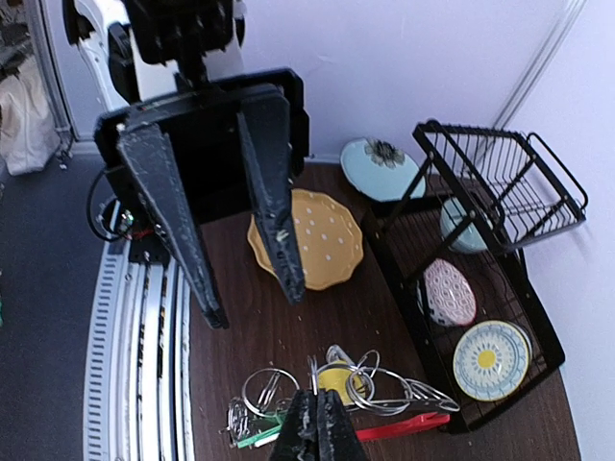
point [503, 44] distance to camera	54.4 centimetres
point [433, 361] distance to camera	42.2 centimetres
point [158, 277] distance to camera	46.4 centimetres
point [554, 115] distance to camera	55.2 centimetres
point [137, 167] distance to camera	10.6 centimetres
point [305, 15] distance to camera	48.3 centimetres
